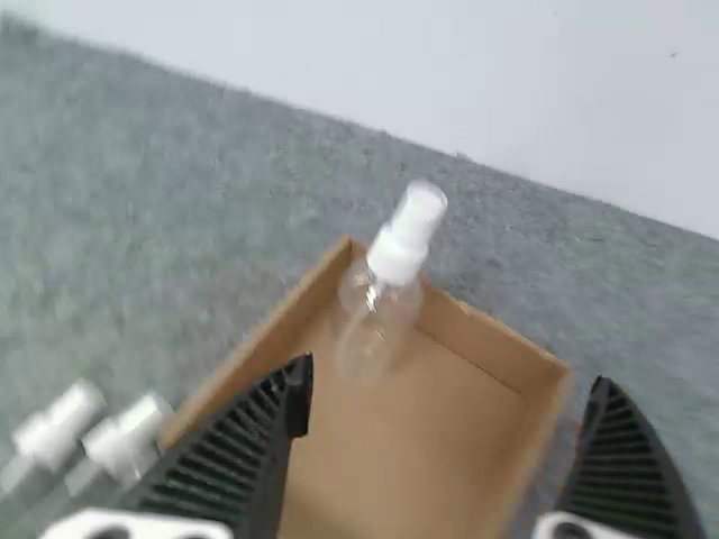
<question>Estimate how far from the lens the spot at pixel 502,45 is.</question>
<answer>44.1 centimeters</answer>
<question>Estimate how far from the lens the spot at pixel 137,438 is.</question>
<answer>27.9 centimeters</answer>
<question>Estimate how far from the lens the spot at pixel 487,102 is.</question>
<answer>48.9 centimeters</answer>
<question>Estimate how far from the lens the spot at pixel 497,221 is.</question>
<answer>47.5 centimeters</answer>
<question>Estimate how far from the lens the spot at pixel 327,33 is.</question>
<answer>48.1 centimeters</answer>
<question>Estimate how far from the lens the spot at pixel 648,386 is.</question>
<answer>39.3 centimeters</answer>
